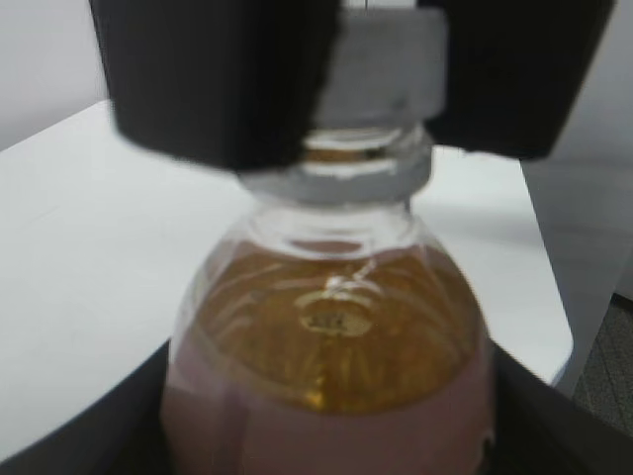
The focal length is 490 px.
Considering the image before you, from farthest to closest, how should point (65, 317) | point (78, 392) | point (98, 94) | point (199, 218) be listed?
point (98, 94)
point (199, 218)
point (65, 317)
point (78, 392)

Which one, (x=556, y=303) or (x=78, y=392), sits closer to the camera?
(x=78, y=392)

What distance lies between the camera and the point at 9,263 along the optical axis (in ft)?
1.143

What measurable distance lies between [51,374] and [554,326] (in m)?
0.292

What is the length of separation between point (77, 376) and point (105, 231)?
0.147 m

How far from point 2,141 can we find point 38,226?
0.232 metres

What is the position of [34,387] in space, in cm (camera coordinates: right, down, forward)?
(-14.9, 8.8, 25.9)

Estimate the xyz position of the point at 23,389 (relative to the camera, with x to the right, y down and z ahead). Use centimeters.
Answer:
(-15.4, 8.8, 25.8)

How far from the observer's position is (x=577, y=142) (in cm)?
57.7

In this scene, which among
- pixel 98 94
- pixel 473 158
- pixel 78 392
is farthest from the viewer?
pixel 98 94

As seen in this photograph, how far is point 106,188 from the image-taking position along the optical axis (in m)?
0.444

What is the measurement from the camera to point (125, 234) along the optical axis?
0.382 metres

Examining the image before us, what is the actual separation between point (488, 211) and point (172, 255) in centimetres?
26.2

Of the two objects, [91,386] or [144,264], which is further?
[144,264]

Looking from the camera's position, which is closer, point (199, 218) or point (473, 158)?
point (199, 218)

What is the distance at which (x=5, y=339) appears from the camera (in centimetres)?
28.7

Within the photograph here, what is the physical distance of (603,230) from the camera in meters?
0.625

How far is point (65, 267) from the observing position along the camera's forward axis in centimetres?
34.5

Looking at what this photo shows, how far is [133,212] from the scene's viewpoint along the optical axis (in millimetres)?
410

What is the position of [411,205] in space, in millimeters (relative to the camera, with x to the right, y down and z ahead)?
(82, -14, 420)

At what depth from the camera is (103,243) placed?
37.0cm

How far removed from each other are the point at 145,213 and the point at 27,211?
0.097 meters
